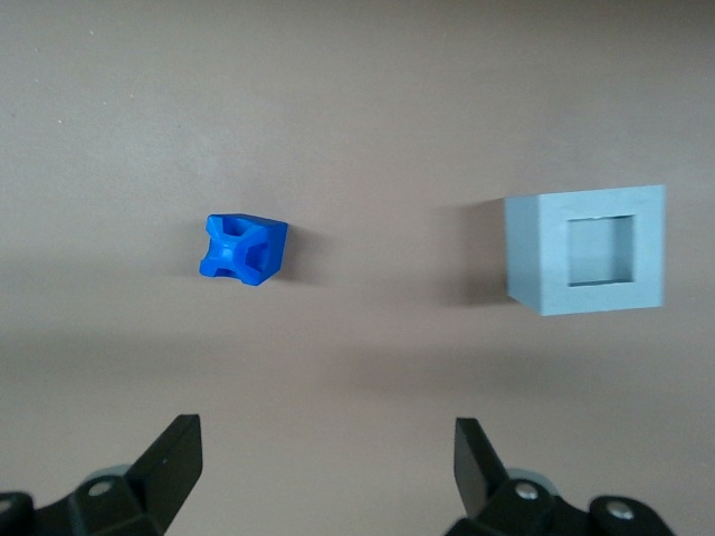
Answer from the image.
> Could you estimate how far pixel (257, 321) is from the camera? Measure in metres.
The camera is separated from pixel (257, 321) by 0.401 meters.
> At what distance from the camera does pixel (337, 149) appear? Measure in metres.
The z-distance from the camera to pixel (337, 149) is 0.381 meters.
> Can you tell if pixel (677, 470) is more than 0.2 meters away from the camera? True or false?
True
